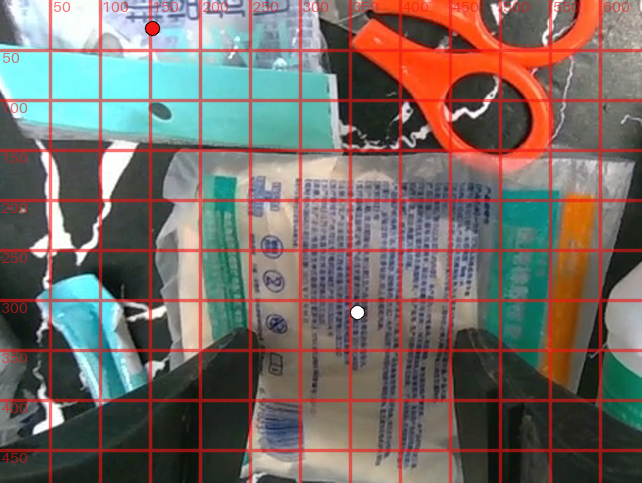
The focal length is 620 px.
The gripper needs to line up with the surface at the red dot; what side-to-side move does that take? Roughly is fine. left 4 centimetres
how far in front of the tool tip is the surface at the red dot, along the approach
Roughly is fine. ~4 centimetres
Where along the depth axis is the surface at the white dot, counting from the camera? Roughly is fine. ~14 centimetres
